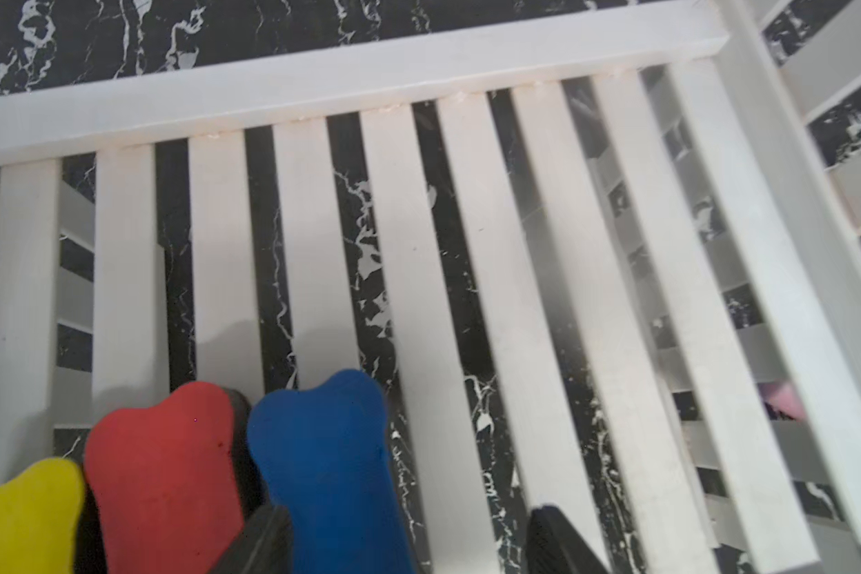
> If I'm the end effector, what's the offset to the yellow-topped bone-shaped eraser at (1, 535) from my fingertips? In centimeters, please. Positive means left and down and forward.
(10.0, 1.7, 1.1)
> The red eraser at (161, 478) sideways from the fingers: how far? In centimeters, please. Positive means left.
6.3
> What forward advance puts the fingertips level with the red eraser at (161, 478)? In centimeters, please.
1.9
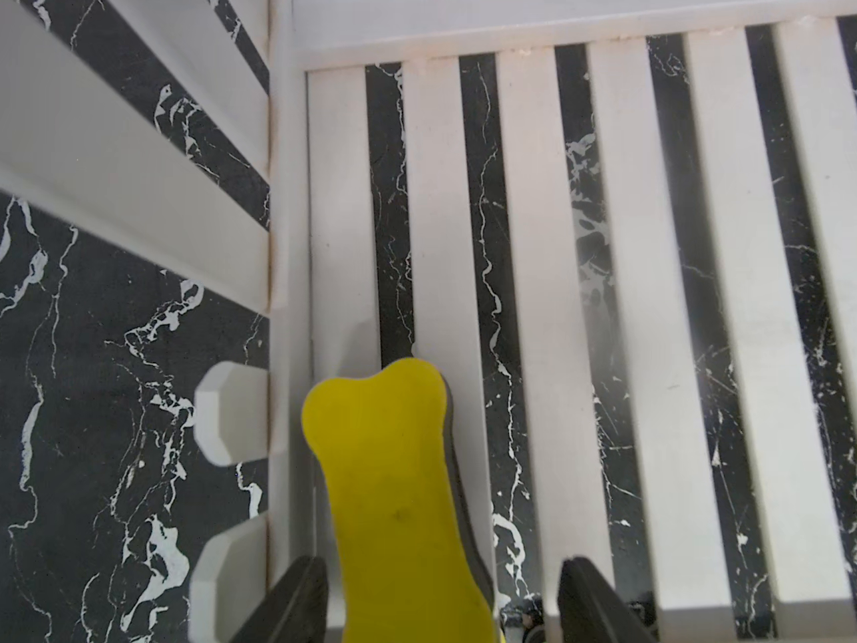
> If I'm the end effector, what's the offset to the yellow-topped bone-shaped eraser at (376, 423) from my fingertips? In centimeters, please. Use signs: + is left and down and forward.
(1.7, -1.8, 2.8)
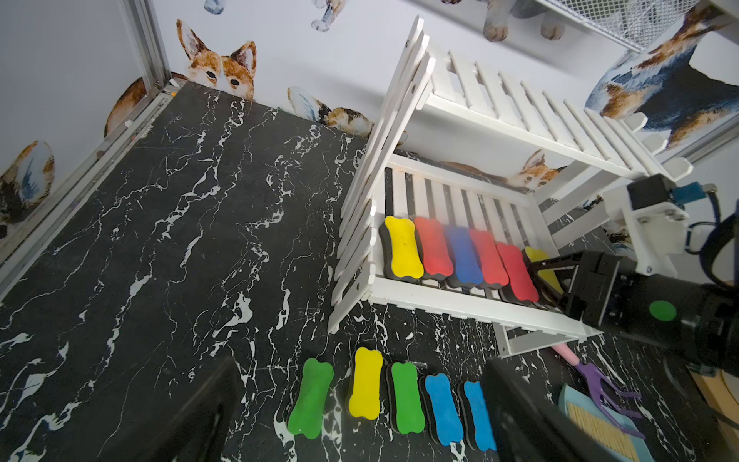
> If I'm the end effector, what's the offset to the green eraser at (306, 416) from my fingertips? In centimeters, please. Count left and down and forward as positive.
(6.1, 21.6, 10.3)
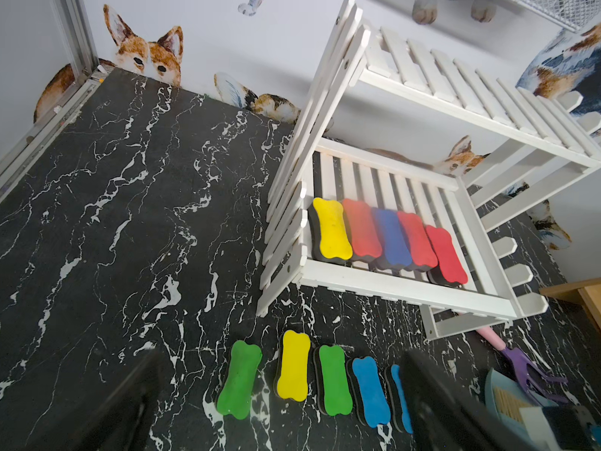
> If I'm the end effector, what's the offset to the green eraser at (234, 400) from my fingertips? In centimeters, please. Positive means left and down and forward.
(5.3, 20.4, 10.3)
